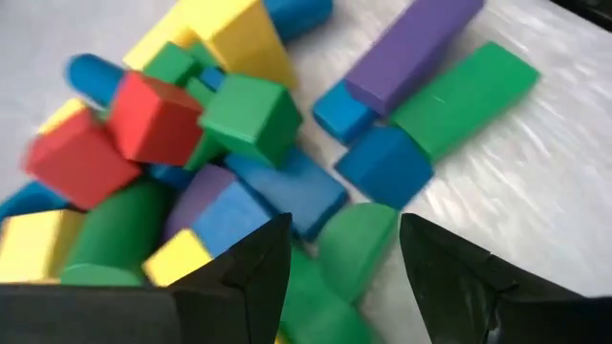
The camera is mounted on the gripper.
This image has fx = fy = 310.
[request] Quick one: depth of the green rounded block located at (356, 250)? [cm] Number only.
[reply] 12
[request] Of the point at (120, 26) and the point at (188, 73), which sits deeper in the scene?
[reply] point at (120, 26)
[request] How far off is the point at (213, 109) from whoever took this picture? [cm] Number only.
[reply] 14
